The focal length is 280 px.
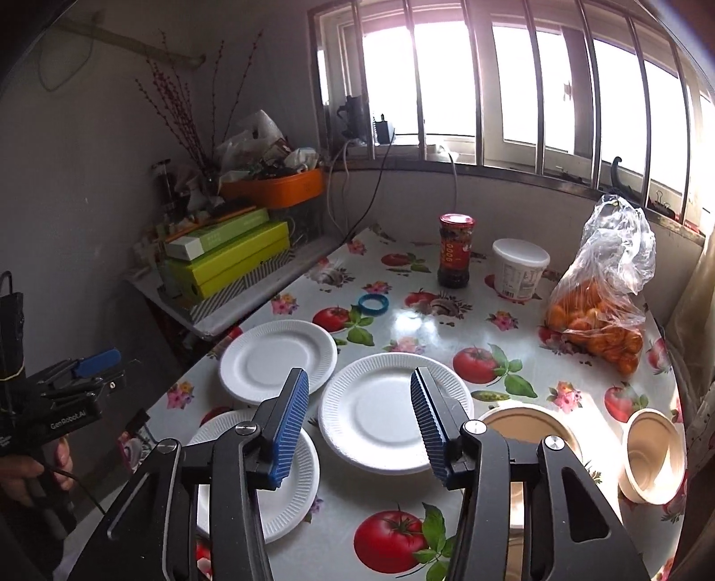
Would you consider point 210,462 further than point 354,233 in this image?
No

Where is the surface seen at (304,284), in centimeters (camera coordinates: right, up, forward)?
(-10.8, 3.9, 55.0)

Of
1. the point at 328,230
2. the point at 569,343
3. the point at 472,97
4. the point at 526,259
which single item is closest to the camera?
the point at 569,343

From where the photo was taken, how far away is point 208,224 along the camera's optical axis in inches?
22.10

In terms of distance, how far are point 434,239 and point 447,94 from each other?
38.3 cm

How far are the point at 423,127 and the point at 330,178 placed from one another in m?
0.297

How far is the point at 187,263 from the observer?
501 mm

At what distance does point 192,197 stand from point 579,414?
1.144 m

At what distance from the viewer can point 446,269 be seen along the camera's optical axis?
0.503 meters

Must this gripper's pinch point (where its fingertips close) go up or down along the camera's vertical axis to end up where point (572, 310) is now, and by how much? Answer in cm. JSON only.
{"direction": "up", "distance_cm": 2.6}

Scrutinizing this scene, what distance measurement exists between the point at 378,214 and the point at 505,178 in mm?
350

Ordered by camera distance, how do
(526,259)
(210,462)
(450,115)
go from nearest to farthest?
(210,462), (526,259), (450,115)

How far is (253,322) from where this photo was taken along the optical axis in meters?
0.462

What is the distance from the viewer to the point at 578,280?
1.089ft

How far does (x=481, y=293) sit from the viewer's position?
0.493 meters

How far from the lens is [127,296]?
0.818 metres

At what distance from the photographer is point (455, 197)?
22.92 inches

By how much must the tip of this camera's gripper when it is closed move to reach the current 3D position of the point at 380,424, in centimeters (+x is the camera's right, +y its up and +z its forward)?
(2.5, -9.9, 15.8)

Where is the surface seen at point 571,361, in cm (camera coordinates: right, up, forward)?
(32.7, -8.8, 32.0)

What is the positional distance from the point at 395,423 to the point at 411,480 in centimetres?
7.2

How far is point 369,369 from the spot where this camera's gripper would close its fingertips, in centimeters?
23.0

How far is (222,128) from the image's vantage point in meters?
0.693

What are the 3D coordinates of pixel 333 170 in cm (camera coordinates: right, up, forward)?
(-6.7, 37.2, 69.9)

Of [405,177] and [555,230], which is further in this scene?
[405,177]

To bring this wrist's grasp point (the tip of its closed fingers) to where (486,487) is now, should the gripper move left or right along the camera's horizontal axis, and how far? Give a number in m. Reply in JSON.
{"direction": "right", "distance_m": 0.031}

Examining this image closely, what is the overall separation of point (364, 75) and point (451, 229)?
0.479 meters
